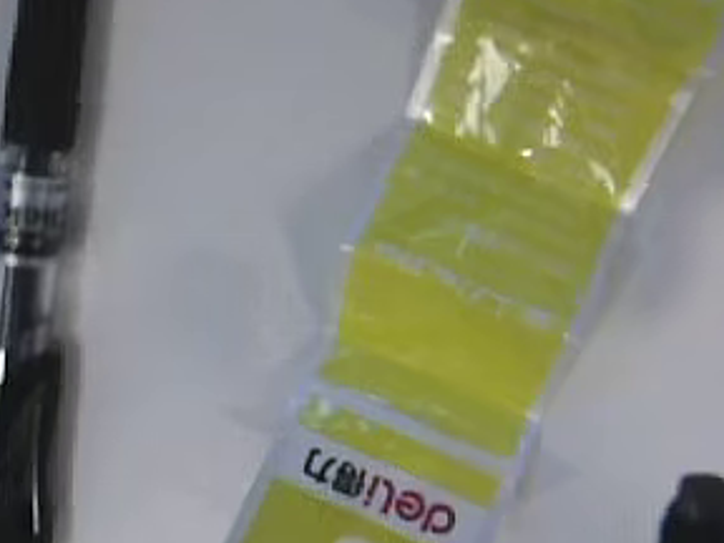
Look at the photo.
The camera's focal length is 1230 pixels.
What's the camera's distance to pixel (669, 21) in centimeters? Round it. Number only. -> 16
Looking at this photo, what's the depth of pixel (559, 541) in centimeters? Round it. Number only. -> 20
which one is more distant pixel (443, 224) or pixel (152, 363) -> pixel (152, 363)
